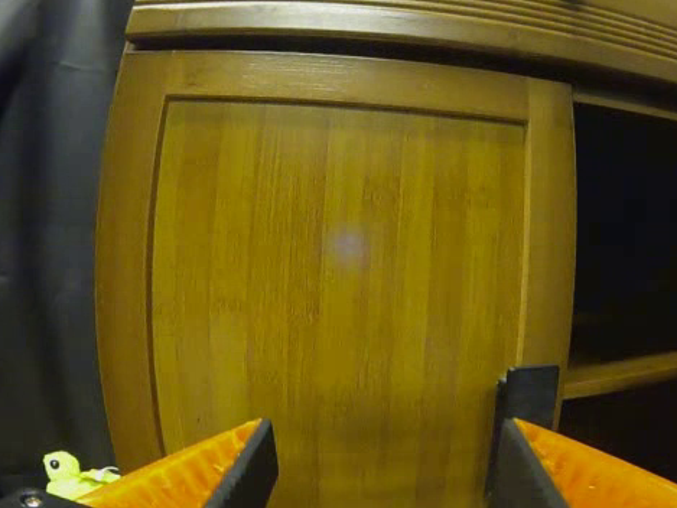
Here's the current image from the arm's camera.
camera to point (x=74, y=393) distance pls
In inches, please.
23
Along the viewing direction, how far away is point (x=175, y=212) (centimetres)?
18
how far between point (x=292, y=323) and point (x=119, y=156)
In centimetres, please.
11
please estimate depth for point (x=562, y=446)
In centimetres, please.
12
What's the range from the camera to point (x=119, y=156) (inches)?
7
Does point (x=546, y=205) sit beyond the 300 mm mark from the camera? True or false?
False.
